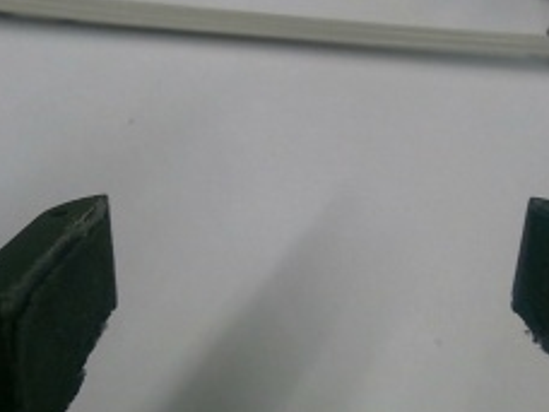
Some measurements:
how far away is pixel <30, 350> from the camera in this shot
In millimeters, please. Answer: Approx. 68 millimeters.
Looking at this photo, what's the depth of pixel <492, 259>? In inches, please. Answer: Approx. 8 inches.
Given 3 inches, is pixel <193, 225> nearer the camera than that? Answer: No.
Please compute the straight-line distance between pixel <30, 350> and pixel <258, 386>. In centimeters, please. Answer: Approx. 9 centimeters.
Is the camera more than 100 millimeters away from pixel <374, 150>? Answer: Yes.
